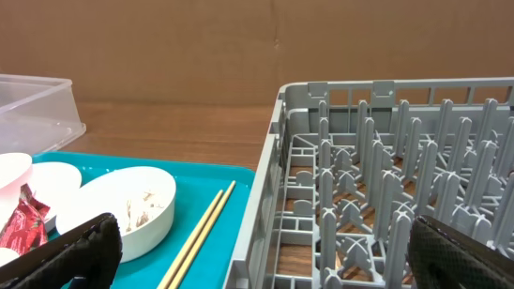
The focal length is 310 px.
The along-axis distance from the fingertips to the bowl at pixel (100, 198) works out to 0.21 metres.
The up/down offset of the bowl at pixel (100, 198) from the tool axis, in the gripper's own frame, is 0.16 metres down.
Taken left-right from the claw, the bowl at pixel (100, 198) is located 0.19 metres to the left.
